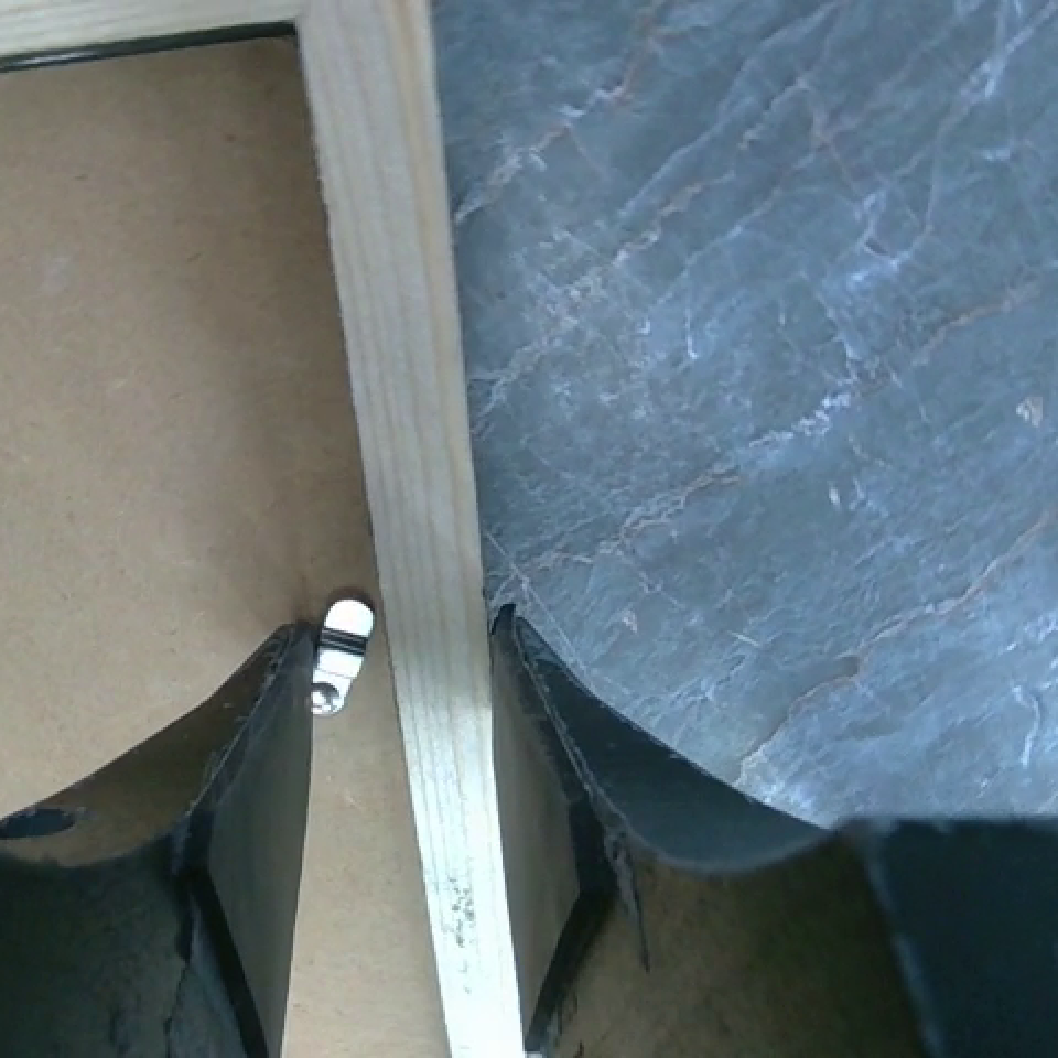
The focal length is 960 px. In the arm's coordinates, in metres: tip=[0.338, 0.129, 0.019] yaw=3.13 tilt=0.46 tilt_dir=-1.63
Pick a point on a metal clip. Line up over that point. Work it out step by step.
Metal clip: pixel (347, 629)
Where the gripper would land: (398, 618)
Error right in the picture ~ -0.009 m
Error up in the picture ~ -0.005 m
Picture right, in the arm's axes = (cos(yaw), sin(yaw)) = (cos(3.13), sin(3.13)) = (-1.000, 0.012)
Picture up, in the arm's axes = (-sin(yaw), cos(yaw)) = (-0.012, -1.000)
Move = error right * picture right + error up * picture up = -0.009 * (-1.000, 0.012) + (-0.005) * (-0.012, -1.000) = (0.009, 0.005) m
New position = tip + move = (0.338, 0.129) + (0.009, 0.005) = (0.347, 0.134) m
Distance to move = sqrt(0.009**2 + 0.005**2) = 0.010 m
Lined up already (within 0.02 m)? 0.010 < 0.02, so yes
